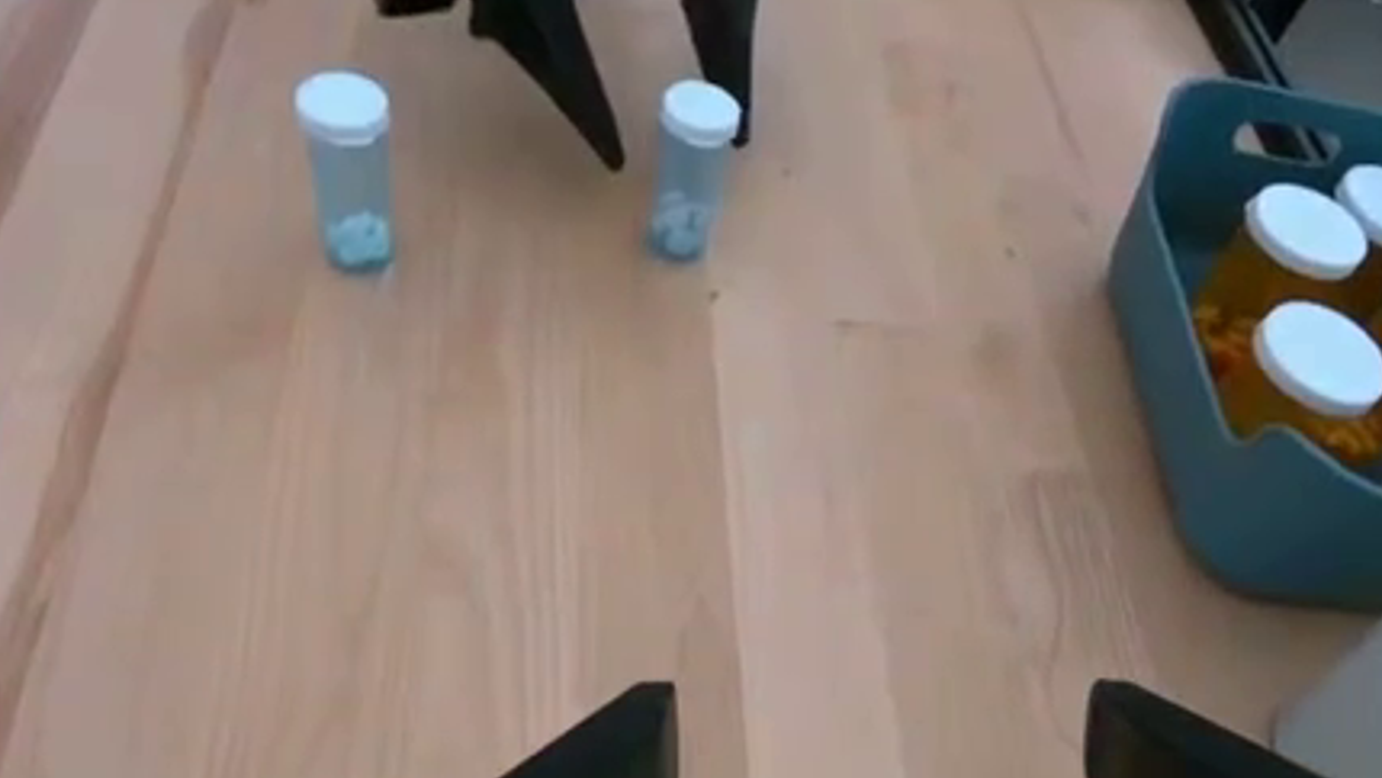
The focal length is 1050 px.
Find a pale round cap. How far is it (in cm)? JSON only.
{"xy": [1322, 358], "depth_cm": 34.3}
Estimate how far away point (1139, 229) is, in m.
0.41
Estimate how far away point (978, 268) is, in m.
0.43
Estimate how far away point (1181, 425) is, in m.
0.37
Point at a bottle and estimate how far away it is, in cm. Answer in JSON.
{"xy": [342, 101], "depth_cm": 31.3}
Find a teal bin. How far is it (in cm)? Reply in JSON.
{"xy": [1300, 532], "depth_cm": 32.6}
